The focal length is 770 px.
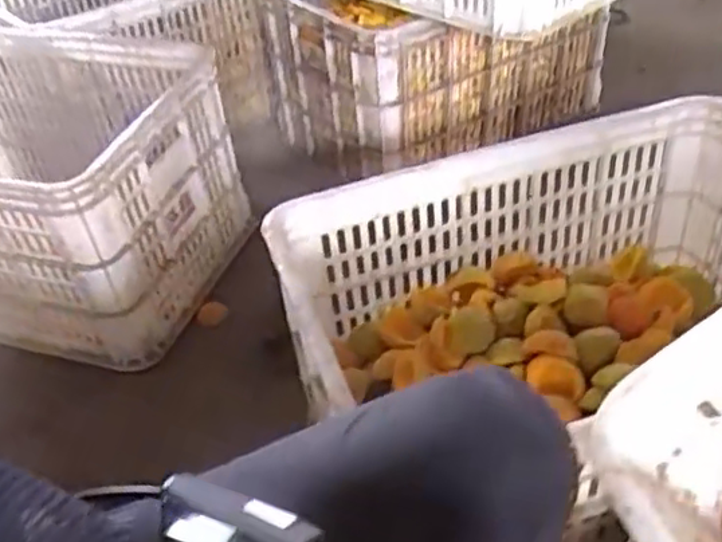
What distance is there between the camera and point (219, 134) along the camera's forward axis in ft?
3.510

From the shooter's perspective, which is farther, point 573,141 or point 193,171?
point 193,171

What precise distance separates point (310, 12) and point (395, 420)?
0.884 meters

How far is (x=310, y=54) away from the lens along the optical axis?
1.215m

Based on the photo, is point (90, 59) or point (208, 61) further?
point (90, 59)

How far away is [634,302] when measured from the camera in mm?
790

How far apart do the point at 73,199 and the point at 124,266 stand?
12.2cm

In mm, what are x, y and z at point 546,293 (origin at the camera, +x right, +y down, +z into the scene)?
(192, 23, 795)

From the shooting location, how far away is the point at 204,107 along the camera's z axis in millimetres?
1033

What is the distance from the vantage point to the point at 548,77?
130.8 cm

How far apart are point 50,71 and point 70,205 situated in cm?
42.1

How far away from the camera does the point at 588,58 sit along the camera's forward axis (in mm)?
1382

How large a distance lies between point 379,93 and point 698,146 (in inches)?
17.54

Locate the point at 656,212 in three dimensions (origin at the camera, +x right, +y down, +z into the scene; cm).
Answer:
(35.7, -7.0, 93.1)

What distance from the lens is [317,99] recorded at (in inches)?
50.07

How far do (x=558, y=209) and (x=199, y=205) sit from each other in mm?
490

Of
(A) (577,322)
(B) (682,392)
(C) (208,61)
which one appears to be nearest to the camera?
(B) (682,392)

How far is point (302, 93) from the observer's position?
4.265 ft

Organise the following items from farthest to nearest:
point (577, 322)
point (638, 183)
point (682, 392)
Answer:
point (638, 183) → point (577, 322) → point (682, 392)

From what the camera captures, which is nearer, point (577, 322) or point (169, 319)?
point (577, 322)

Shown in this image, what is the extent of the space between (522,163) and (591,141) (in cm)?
8.1

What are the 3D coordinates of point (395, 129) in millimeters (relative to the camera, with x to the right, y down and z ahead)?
(54, -220, 1212)

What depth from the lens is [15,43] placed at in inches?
44.68
